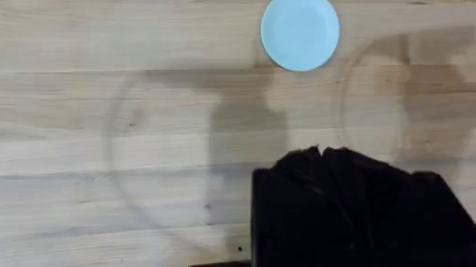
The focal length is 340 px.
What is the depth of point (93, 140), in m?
0.467
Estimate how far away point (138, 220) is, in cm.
48.5
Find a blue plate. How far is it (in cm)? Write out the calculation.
Location: (300, 29)
Edge pixels: (259, 30), (339, 30)
Apparent span = 339 - 259 = 80 px
Physical span ~ 11.6 cm
Depth = focal length * physical span / apparent span = 340 * 11.6 / 80 = 49.3 cm
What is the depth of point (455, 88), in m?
0.521
